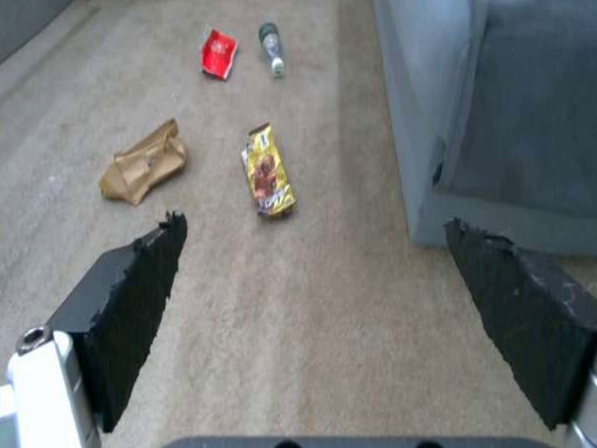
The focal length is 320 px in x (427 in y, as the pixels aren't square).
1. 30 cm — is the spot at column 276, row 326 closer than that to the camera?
Nope.
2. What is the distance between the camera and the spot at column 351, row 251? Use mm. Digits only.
547
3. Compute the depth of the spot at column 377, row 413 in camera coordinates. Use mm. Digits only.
403
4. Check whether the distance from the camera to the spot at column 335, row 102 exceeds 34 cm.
Yep.
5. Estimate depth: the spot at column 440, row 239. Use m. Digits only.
0.525
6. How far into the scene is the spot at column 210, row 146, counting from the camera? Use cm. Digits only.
73.7
